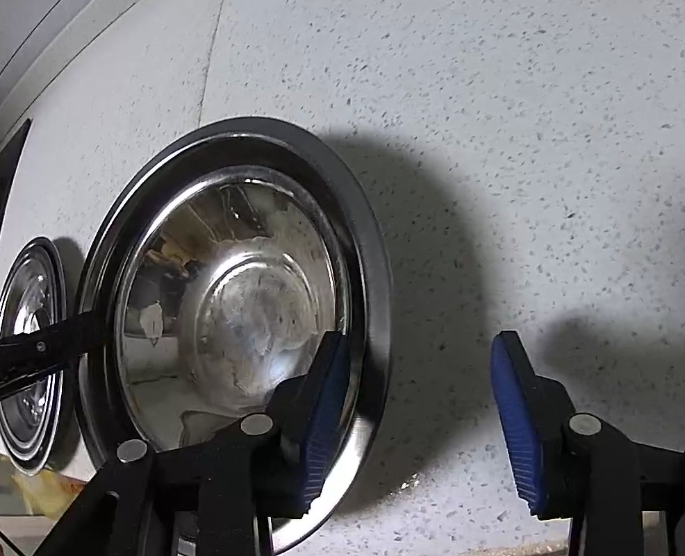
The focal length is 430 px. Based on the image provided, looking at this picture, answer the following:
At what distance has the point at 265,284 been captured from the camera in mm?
194

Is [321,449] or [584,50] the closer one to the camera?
[321,449]

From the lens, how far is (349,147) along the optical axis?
20.8 centimetres

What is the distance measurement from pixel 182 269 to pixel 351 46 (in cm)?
15.8

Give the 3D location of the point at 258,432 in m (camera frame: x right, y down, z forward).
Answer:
(-0.018, 0.031, 0.083)

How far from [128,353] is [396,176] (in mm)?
160

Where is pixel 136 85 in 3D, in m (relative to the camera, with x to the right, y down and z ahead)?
(-0.206, -0.175, 0.348)

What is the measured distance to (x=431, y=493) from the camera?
15.0cm

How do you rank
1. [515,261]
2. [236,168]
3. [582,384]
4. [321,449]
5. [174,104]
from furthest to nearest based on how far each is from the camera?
[174,104] → [236,168] → [515,261] → [582,384] → [321,449]

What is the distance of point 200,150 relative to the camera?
18.0 centimetres

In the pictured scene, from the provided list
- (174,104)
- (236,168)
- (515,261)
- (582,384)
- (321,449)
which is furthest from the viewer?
(174,104)

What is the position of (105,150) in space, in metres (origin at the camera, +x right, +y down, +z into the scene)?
(-0.221, -0.107, 0.337)

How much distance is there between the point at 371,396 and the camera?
119 millimetres

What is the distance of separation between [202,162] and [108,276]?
0.262 ft

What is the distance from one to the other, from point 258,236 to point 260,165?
34 mm

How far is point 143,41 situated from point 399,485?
1.539ft

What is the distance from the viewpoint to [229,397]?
190 mm

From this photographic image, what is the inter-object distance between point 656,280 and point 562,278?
0.038 meters

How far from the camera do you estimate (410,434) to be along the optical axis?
0.526 feet

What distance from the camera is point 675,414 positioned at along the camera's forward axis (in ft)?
0.379

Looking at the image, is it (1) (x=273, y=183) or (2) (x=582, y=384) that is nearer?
(2) (x=582, y=384)

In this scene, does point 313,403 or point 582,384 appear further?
point 582,384

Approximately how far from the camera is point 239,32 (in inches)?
11.41
